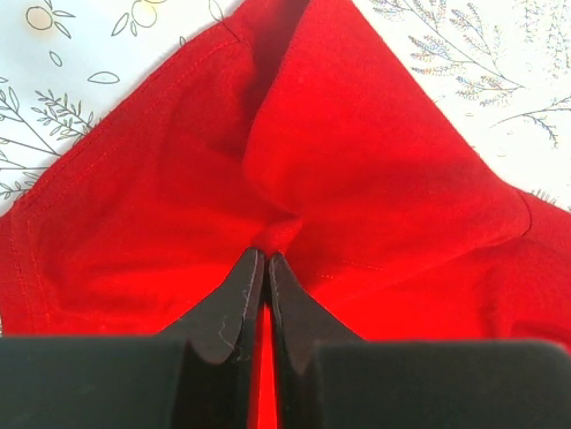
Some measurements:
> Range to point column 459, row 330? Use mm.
~288 mm
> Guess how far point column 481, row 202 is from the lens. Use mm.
~235 mm
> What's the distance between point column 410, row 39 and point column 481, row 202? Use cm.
~9.1 cm
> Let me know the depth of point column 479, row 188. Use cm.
~23.2 cm
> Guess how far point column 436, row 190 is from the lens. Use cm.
~22.5 cm
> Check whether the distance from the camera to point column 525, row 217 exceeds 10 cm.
yes
